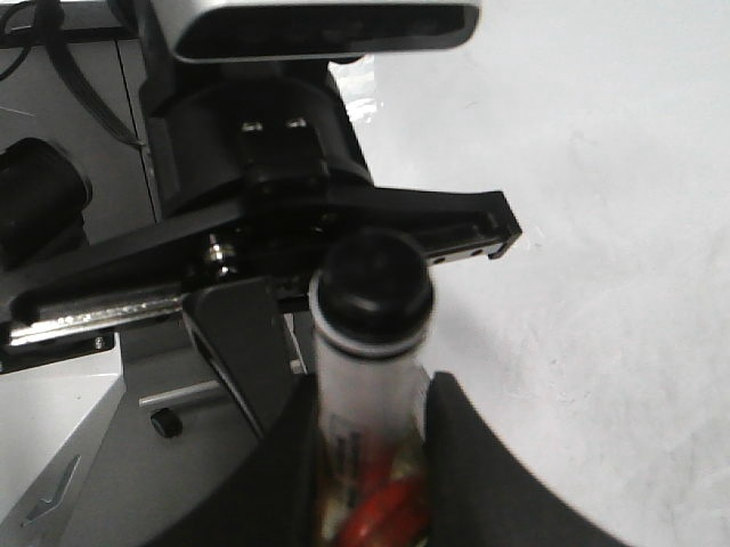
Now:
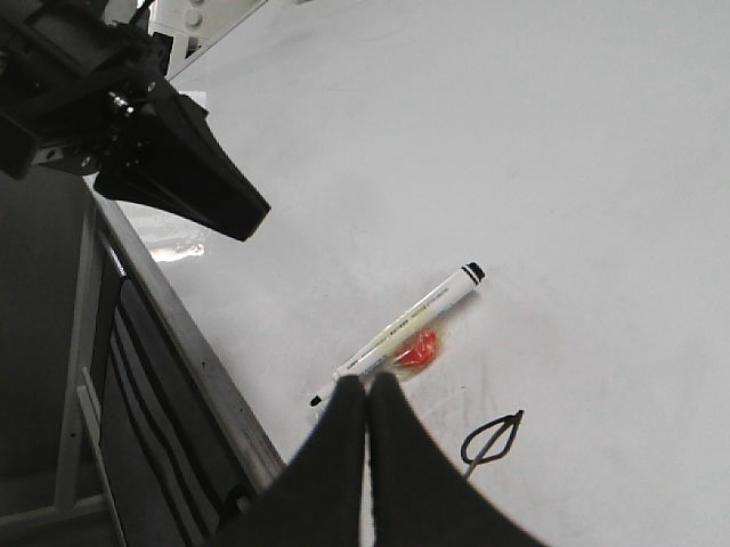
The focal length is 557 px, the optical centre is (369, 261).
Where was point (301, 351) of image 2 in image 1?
[508, 331]
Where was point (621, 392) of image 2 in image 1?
out of view
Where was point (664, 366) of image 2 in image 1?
out of view
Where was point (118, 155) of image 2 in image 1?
moved
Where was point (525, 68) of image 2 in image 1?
out of view
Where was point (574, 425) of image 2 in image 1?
out of view
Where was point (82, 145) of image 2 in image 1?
moved
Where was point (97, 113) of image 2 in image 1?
moved
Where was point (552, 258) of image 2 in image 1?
out of view
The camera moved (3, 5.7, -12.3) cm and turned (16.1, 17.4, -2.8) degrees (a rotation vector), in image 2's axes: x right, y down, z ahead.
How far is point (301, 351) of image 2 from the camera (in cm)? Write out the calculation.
Same point in image 1: (508, 331)
Lens distortion: small
Without the rotation = (508, 331) rotated by (-16.1, -17.4, 2.8) degrees = (331, 500)
Parallax in y = 500 - 351 = 149 px
Pixels from centre = 500 - 261 = 239 px
Depth = (focal length * move down - pixels from centre * move ahead) / parallax = (557 * 5.7 - 239 * (-12.3)) / 149 = (3174.9 - (-2939.7)) / 149 = 6114.6 / 149 = 41.0 cm
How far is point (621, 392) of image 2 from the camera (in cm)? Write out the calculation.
Same point in image 1: out of view, so can't triangulate
Depth ≈ 30.0 cm
